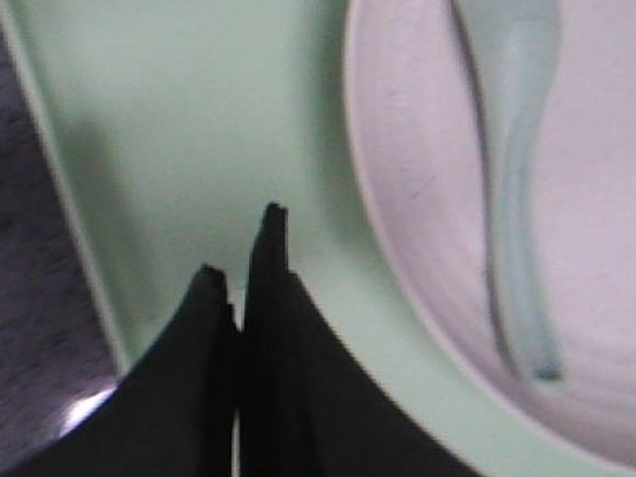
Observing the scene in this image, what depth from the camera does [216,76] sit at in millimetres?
225

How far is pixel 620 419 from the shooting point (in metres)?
0.270

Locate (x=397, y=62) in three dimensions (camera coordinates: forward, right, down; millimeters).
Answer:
(235, 24, -53)

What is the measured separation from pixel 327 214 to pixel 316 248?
0.011m

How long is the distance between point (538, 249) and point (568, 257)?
0.037 ft

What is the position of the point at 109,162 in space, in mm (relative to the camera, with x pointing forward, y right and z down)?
(215, -58, -21)

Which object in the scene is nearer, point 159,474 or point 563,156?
point 159,474

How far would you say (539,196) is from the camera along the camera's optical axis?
0.259m

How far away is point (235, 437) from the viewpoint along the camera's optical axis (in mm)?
113

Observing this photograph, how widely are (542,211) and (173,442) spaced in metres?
0.205

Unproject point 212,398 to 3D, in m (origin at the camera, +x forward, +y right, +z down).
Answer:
(0.089, -0.012, 0.018)

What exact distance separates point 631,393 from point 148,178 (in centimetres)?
17.1

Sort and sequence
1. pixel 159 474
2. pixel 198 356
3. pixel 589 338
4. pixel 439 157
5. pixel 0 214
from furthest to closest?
pixel 589 338 > pixel 439 157 > pixel 0 214 > pixel 198 356 > pixel 159 474

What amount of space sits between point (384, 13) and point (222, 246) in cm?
8.2

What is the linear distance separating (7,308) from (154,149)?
0.058m

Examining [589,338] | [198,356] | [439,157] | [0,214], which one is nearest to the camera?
[198,356]

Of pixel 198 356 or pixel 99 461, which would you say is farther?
pixel 198 356

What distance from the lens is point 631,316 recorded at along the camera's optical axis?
10.73 inches

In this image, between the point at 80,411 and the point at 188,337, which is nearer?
the point at 188,337

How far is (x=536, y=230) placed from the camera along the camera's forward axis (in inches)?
10.19

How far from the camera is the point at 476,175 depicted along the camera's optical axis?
9.78 inches

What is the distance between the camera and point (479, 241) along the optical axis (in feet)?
0.826

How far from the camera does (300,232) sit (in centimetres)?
23.4
